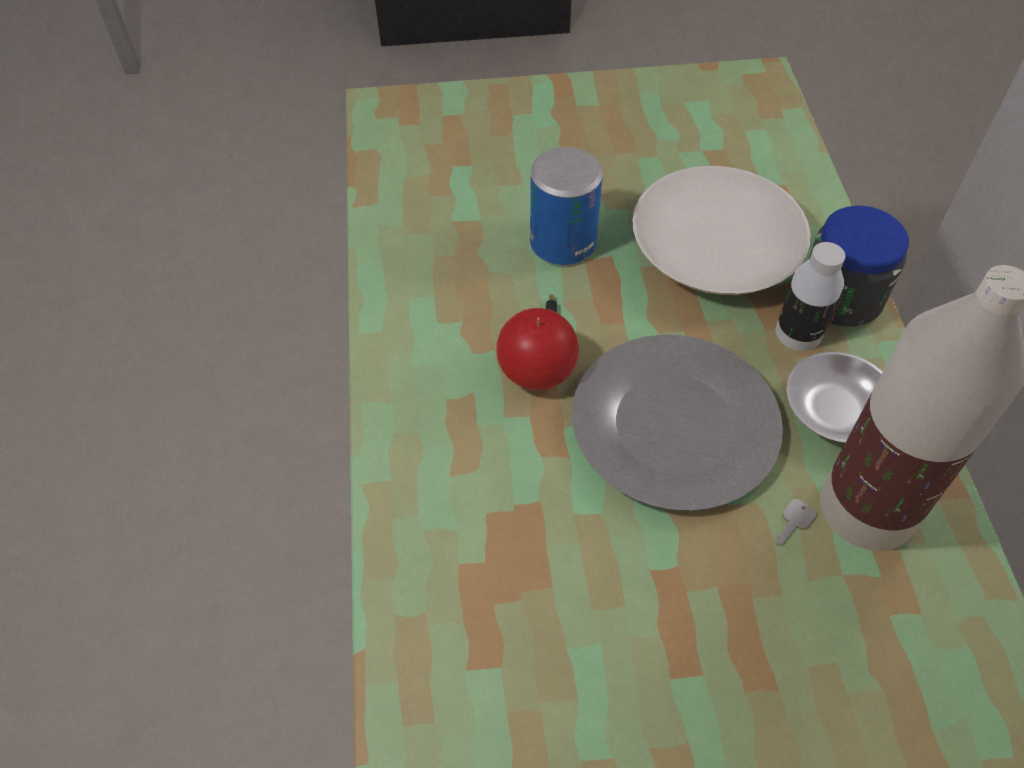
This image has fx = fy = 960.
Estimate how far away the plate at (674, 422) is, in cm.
91.9
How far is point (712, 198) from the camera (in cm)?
109.7
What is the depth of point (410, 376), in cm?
97.1
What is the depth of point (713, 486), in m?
0.883
